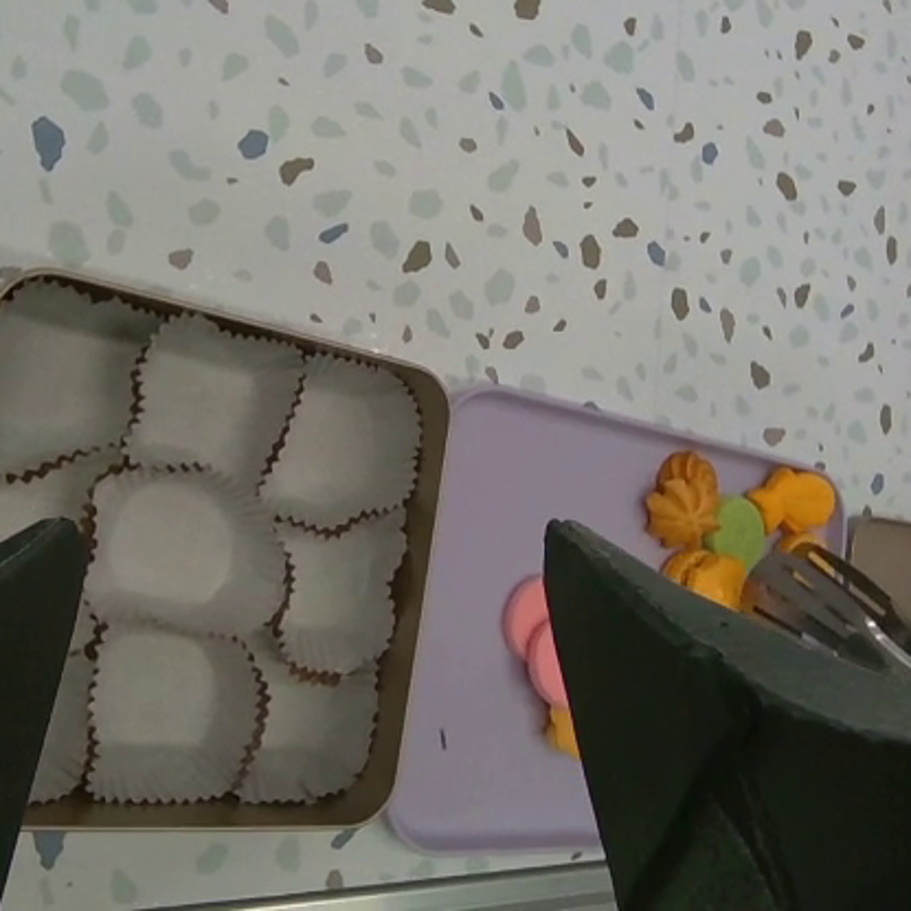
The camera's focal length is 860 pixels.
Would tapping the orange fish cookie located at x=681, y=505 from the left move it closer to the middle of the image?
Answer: no
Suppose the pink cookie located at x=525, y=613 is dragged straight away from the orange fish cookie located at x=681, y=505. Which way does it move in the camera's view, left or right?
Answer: left
